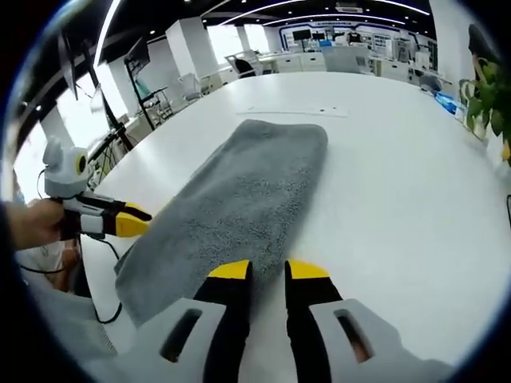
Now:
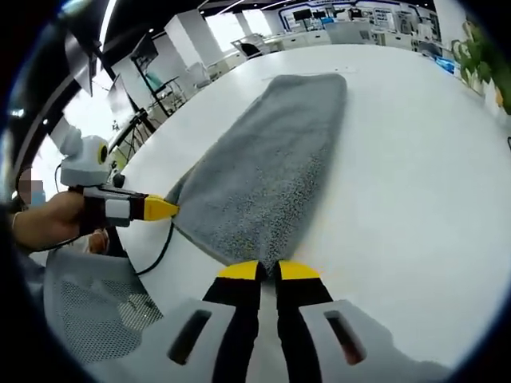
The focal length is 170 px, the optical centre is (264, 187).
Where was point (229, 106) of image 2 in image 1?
[194, 147]
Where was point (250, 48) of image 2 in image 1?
[243, 65]
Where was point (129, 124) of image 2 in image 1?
[104, 142]
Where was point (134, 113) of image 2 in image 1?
[110, 130]
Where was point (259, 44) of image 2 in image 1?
[253, 61]
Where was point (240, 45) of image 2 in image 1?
[234, 60]
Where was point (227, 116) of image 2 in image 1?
[189, 162]
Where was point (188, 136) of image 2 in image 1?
[149, 177]
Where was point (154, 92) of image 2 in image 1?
[141, 101]
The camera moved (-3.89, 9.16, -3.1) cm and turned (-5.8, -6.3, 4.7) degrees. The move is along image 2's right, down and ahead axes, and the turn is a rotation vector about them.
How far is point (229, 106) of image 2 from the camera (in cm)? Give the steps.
In image 1: (194, 147)
Lens distortion: too large to triangulate
Depth by eye ≈ 39.7 cm
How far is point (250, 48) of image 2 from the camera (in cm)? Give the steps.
In image 1: (243, 65)
Lens distortion: too large to triangulate
Depth by eye ≈ 195.3 cm
